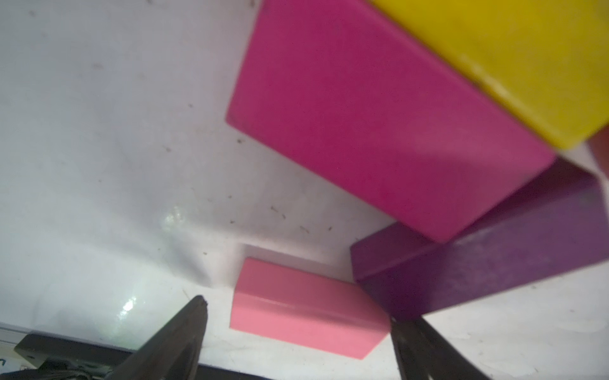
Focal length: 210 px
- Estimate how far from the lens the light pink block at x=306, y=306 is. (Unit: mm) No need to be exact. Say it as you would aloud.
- seventy-eight millimetres
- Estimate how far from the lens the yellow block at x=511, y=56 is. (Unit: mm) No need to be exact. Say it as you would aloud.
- thirty-three millimetres
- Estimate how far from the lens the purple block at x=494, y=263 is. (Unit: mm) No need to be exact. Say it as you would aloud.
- fifty-six millimetres
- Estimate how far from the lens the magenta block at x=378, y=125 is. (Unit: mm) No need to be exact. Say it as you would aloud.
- forty millimetres
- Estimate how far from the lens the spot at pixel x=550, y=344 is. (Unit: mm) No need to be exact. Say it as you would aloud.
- one hundred millimetres
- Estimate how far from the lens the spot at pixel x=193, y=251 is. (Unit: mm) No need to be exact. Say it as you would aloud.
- ninety-one millimetres
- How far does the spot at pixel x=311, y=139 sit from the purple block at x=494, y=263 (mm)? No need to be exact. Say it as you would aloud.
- fifty-seven millimetres
